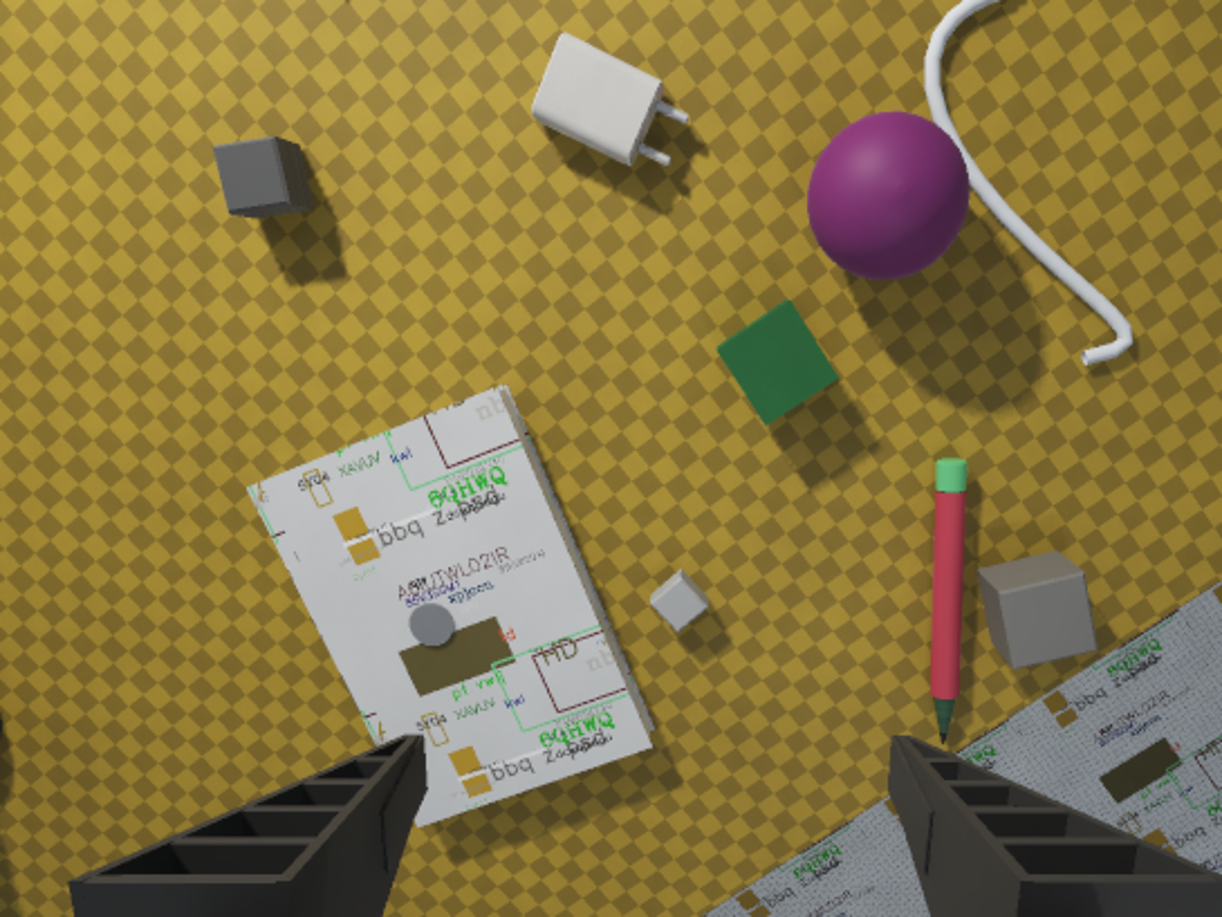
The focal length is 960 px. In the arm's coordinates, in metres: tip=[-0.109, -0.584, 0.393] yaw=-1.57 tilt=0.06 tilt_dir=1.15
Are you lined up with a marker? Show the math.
Marker: pixel (947, 588)
Where the gripper would land: (694, 463)
Offset right in the image ≈ 0.123 m
Offset up in the image ≈ -0.056 m
Image right, in the arm's axes = (cos(yaw), sin(yaw)) = (cos(-1.57), sin(-1.57)) = (0.001, -1.000)
Image up, in the arm's axes = (-sin(yaw), cos(yaw)) = (1.000, 0.001)
Move = offset right × image right + offset up × image up = 0.123 × (0.001, -1.000) + (-0.056) × (1.000, 0.001) = (-0.056, -0.123) m
Target = tip + move = (-0.109, -0.584) + (-0.056, -0.123) = (-0.165, -0.707) m
Distance to move = √((-0.056)² + (-0.123)²) = 0.135 m
Lined up (within 0.02 m)? 0.135 ≥ 0.02, so no
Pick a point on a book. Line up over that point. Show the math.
Book: pixel (498, 581)
Where the gripper would land: (694, 463)
Offset right in the image ≈ -0.094 m
Offset up in the image ≈ -0.056 m
Image right, in the arm's axes = (cos(yaw), sin(yaw)) = (cos(-1.57), sin(-1.57)) = (0.001, -1.000)
Image up, in the arm's axes = (-sin(yaw), cos(yaw)) = (1.000, 0.001)
Move = offset right × image right + offset up × image up = -0.094 × (0.001, -1.000) + (-0.056) × (1.000, 0.001) = (-0.056, 0.094) m
Target = tip + move = (-0.109, -0.584) + (-0.056, 0.094) = (-0.165, -0.490) m
Distance to move = √((-0.056)² + 0.094²) = 0.109 m
Lined up to begin with (within 0.02 m)? 0.109 ≥ 0.02, so no
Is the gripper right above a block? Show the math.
Block: pixel (776, 362)
Where the gripper would land: (694, 463)
Offset right in the image ≈ 0.036 m
Offset up in the image ≈ 0.052 m
Image right, in the arm's axes = (cos(yaw), sin(yaw)) = (cos(-1.57), sin(-1.57)) = (0.001, -1.000)
Image up, in the arm's axes = (-sin(yaw), cos(yaw)) = (1.000, 0.001)
Move = offset right × image right + offset up × image up = 0.036 × (0.001, -1.000) + 0.052 × (1.000, 0.001) = (0.052, -0.036) m
Target = tip + move = (-0.109, -0.584) + (0.052, -0.036) = (-0.057, -0.620) m
Distance to move = √(0.052² + (-0.036)²) = 0.063 m
Lined up (within 0.02 m)? 0.063 ≥ 0.02, so no
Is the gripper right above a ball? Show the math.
Ball: pixel (889, 196)
Where the gripper would land: (694, 463)
Offset right in the image ≈ 0.074 m
Offset up in the image ≈ 0.118 m
Image right, in the arm's axes = (cos(yaw), sin(yaw)) = (cos(-1.57), sin(-1.57)) = (0.001, -1.000)
Image up, in the arm's axes = (-sin(yaw), cos(yaw)) = (1.000, 0.001)
Move = offset right × image right + offset up × image up = 0.074 × (0.001, -1.000) + 0.118 × (1.000, 0.001) = (0.118, -0.074) m
Target = tip + move = (-0.109, -0.584) + (0.118, -0.074) = (0.009, -0.658) m
Distance to move = √(0.118² + (-0.074)²) = 0.139 m
Lined up (within 0.02 m)? 0.139 ≥ 0.02, so no
